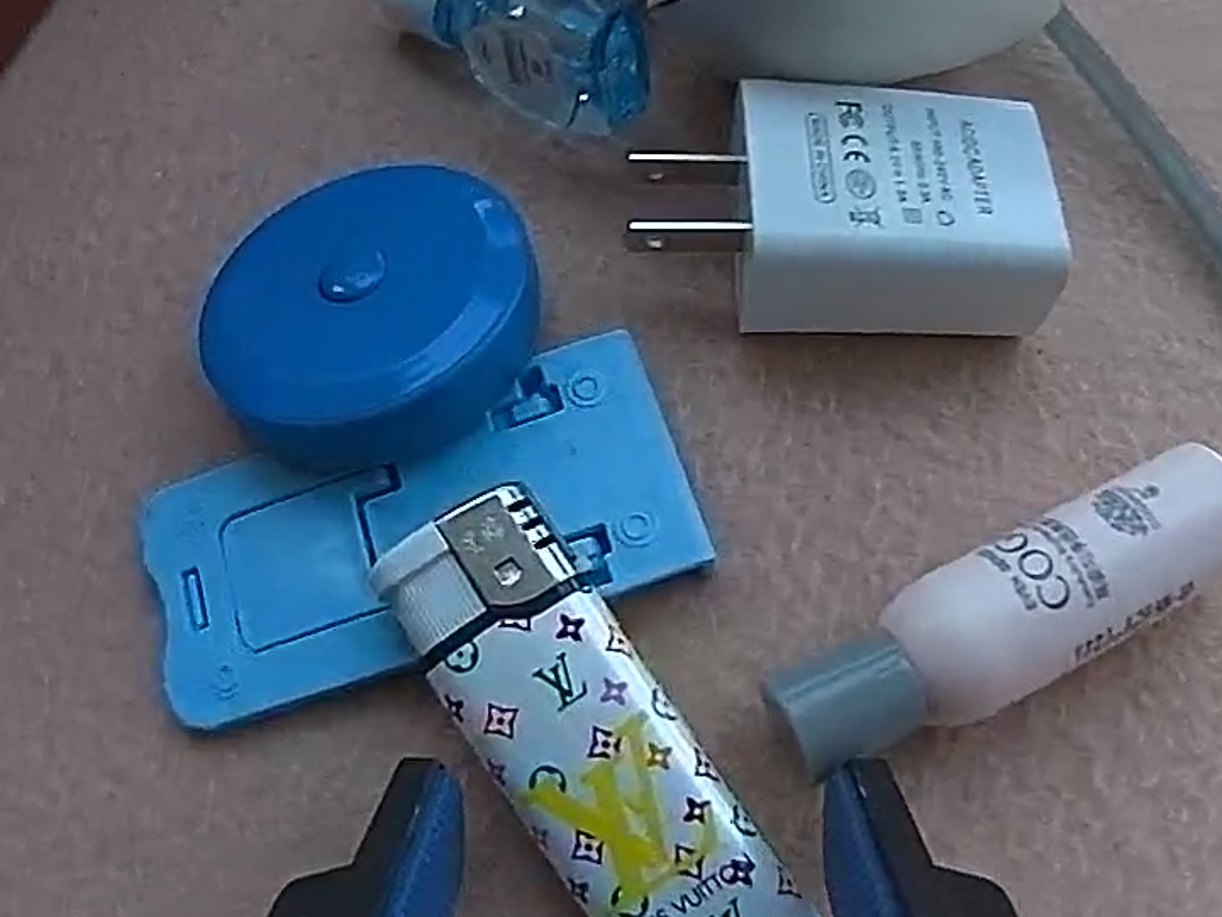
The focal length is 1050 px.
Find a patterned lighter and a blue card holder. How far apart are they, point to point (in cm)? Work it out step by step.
Patterned lighter: pixel (526, 658), depth ≈ 12.2 cm
Blue card holder: pixel (261, 551), depth ≈ 13.8 cm
Offset across the image ≈ 4.1 cm
Depth offset = 13.8 − 12.2 = 1.6 cm
Straight-line distance = √(offset across the image² + depth offset²) = √(4.1² + 1.6²) = 4.4 cm
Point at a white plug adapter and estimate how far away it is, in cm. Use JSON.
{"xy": [892, 207], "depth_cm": 13.7}
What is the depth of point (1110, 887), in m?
0.128
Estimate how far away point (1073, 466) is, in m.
0.149
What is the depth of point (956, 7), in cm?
13.7
